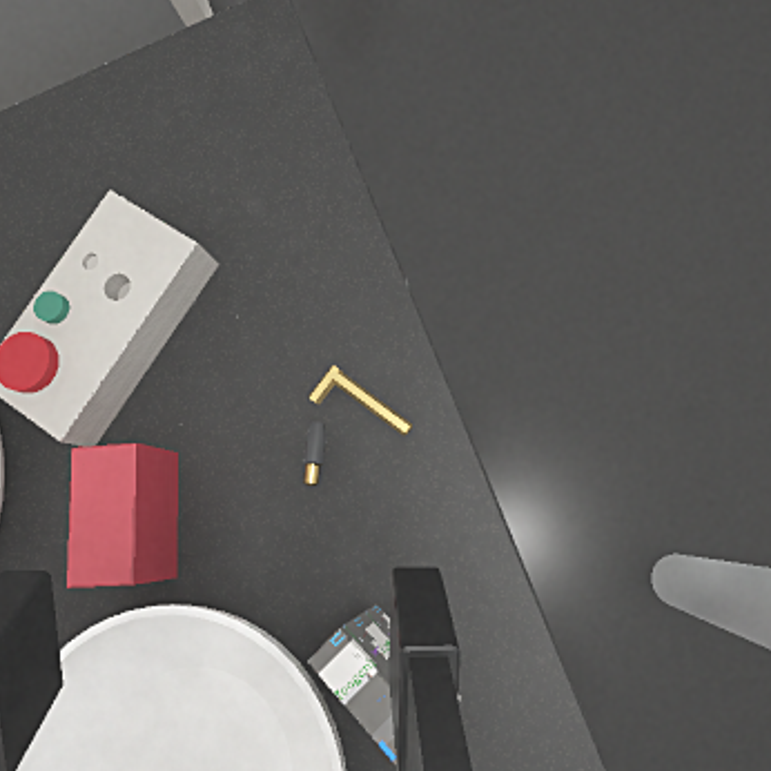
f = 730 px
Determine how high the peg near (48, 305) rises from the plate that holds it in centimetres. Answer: approximately 0.8 cm
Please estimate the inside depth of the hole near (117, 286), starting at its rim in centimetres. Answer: approximately 1.9 cm
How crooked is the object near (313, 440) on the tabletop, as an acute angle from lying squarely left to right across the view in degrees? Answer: approximately 84°
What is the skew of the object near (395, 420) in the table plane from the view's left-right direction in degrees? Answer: approximately 38°
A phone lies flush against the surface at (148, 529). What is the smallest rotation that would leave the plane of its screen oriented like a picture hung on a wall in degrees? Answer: approximately 0°
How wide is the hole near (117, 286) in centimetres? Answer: approximately 1.8 cm
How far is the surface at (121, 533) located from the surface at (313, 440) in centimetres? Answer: approximately 12.4 cm
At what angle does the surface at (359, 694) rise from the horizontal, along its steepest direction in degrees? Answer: approximately 0°
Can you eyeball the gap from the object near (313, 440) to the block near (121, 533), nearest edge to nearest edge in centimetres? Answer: approximately 8.6 cm
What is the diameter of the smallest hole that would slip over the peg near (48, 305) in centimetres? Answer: approximately 2.0 cm
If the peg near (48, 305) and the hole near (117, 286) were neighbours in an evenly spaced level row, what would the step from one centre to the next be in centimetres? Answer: approximately 4.4 cm
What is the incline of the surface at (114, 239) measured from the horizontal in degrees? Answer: approximately 0°
